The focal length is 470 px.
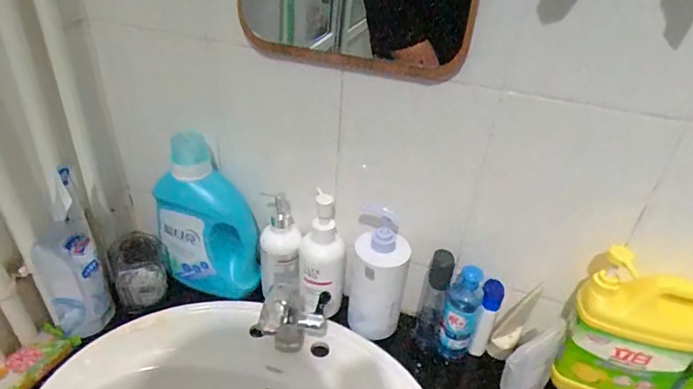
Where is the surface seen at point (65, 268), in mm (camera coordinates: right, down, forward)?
(-393, 104, 659)

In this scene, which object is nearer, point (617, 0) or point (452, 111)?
point (617, 0)

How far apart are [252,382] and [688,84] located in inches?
26.08

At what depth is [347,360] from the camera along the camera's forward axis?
68.9 centimetres

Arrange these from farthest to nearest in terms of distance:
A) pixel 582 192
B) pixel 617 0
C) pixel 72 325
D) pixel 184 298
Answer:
pixel 184 298 > pixel 72 325 > pixel 582 192 > pixel 617 0

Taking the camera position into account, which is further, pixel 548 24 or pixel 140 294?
pixel 140 294

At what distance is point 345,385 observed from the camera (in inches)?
26.39

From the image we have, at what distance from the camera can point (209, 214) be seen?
0.73 metres

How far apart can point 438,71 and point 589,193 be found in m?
0.25

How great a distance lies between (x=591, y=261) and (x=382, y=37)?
2.094ft

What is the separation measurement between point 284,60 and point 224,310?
40.4cm

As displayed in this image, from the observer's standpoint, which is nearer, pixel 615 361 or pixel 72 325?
pixel 615 361

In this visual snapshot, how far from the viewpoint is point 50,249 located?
2.119ft

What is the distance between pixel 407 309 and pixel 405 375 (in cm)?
13.6

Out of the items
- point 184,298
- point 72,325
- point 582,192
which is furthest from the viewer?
point 184,298

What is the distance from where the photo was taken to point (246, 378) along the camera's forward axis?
69.2cm

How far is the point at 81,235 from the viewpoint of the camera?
67.3 cm

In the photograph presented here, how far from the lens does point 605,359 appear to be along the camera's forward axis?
611 mm

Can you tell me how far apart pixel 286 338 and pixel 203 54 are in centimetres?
43.6

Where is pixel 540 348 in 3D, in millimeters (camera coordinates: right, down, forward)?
(238, 189, 577)

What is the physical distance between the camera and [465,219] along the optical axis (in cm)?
69.3

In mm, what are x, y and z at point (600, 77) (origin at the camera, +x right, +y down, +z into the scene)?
(277, -128, 515)

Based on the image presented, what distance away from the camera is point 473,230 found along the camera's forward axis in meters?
0.69
